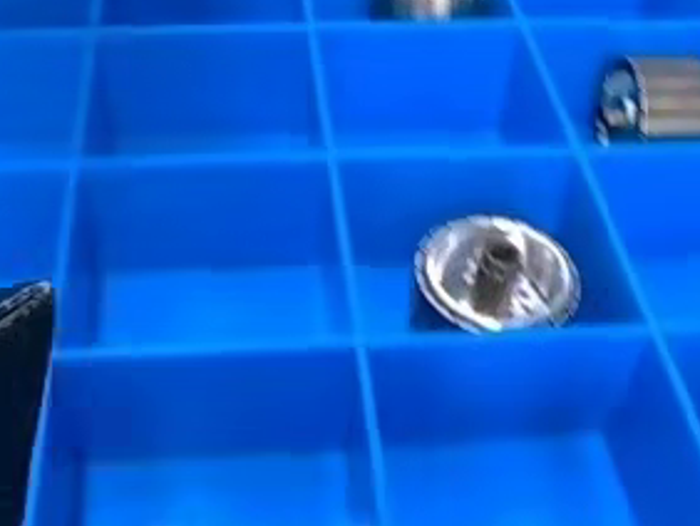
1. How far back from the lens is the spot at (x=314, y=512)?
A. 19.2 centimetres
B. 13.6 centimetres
A
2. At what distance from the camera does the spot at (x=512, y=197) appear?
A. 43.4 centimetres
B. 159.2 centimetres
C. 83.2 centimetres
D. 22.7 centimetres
D
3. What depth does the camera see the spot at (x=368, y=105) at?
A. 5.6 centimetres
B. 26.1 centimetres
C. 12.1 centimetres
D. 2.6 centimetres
B
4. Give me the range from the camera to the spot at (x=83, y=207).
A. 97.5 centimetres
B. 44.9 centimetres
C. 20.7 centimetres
C
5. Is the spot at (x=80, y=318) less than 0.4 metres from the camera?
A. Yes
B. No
A
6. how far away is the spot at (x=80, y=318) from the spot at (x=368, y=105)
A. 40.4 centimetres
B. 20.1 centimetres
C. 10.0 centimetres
C
